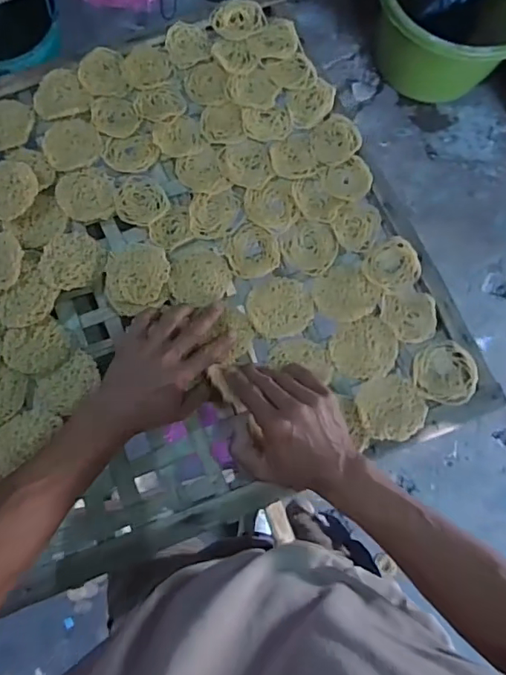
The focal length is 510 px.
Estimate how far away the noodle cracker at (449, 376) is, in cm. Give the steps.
Opposite edges: (412, 372), (479, 372)
Real size ≈ 7.3 cm
Size in pixels = 479 - 412 = 67 px
Depth = focal length * real size / size in pixels = 510 * 7.3 / 67 = 55.6 cm
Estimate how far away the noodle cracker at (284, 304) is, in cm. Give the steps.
Opposite edges: (246, 307), (314, 307)
Real size ≈ 7.7 cm
Size in pixels = 314 - 246 = 68 px
Depth = focal length * real size / size in pixels = 510 * 7.7 / 68 = 57.8 cm
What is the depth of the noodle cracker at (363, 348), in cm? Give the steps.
Opposite edges: (327, 348), (399, 348)
Real size ≈ 7.9 cm
Size in pixels = 399 - 327 = 72 px
Depth = focal length * real size / size in pixels = 510 * 7.9 / 72 = 56.0 cm
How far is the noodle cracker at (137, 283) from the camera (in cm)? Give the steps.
Opposite edges: (135, 243), (135, 314)
Real size ≈ 8.1 cm
Size in pixels = 314 - 243 = 71 px
Depth = focal length * real size / size in pixels = 510 * 8.1 / 71 = 58.2 cm
